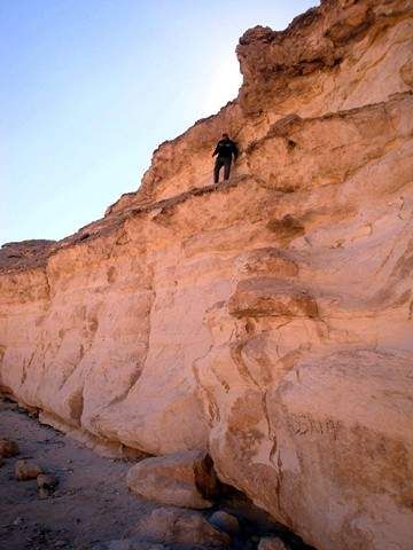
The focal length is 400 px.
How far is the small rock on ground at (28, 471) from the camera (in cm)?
484.8
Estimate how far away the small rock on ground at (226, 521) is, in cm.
327.9
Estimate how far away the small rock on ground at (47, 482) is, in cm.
452.3
